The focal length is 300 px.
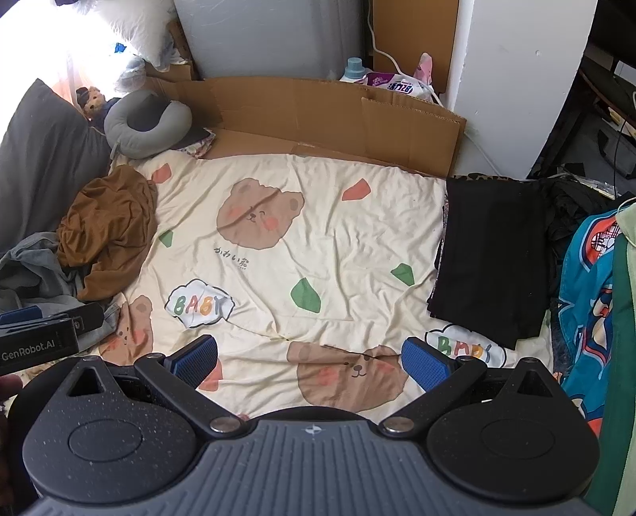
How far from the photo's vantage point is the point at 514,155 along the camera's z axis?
55.8 centimetres

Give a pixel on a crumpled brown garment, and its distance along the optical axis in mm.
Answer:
(107, 230), 630 mm

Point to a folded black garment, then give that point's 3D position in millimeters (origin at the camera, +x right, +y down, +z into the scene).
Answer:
(493, 258), at (354, -19, 511)

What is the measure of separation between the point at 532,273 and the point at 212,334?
700 millimetres

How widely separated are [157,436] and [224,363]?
1.823ft

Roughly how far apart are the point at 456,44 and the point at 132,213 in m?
1.023

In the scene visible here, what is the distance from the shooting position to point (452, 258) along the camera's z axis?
0.526m

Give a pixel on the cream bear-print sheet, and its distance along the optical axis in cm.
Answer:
[318, 258], 64.6 cm

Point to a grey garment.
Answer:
[28,262]

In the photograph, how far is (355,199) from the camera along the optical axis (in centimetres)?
70.8

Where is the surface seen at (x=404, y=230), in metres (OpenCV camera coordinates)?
(0.203, -0.085, 0.652)

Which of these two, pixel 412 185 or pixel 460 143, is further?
pixel 412 185

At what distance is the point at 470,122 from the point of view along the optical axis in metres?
0.548

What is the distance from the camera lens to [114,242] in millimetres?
657

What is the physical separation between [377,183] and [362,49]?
49.5cm

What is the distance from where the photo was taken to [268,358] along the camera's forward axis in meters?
0.542

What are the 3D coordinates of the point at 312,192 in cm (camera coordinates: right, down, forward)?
(-0.8, -19.2, 73.1)

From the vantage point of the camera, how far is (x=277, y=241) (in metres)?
0.679

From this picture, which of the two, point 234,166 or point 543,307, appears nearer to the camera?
point 543,307

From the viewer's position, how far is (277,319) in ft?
1.935

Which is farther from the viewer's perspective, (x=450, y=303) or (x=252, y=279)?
(x=252, y=279)
